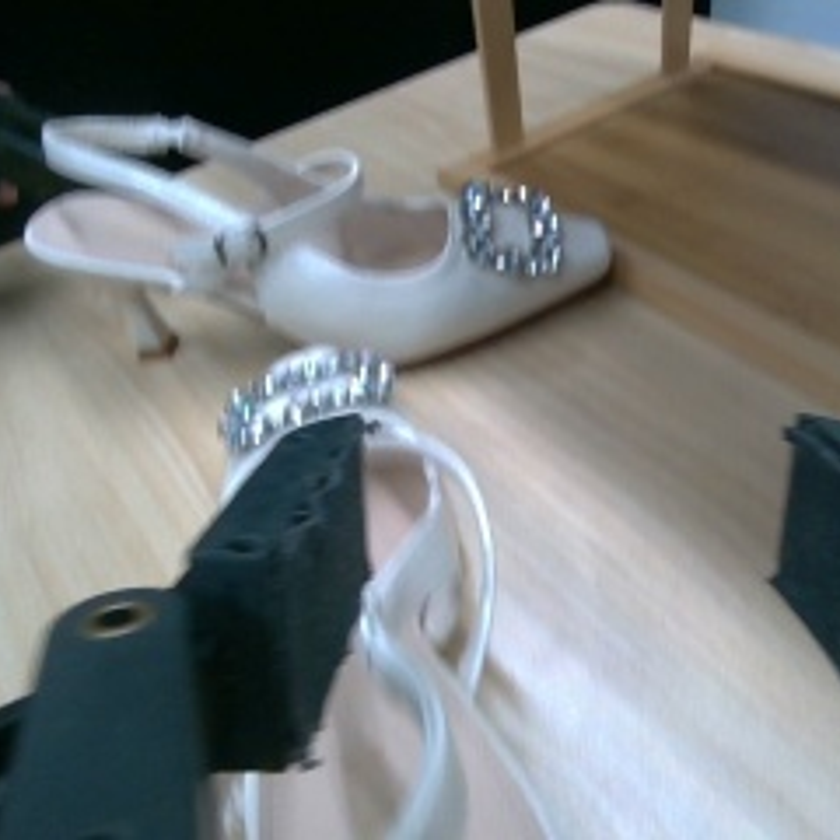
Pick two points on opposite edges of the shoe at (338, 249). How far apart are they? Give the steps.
Physical size: about 21.6 cm
Endpoints: (67, 196), (568, 295)
Size in the image = sqrt((568 - 67)^2 + (295 - 196)^2) = 511 px
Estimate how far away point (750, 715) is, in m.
0.20
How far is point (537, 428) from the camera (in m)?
0.28
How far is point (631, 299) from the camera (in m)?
0.33
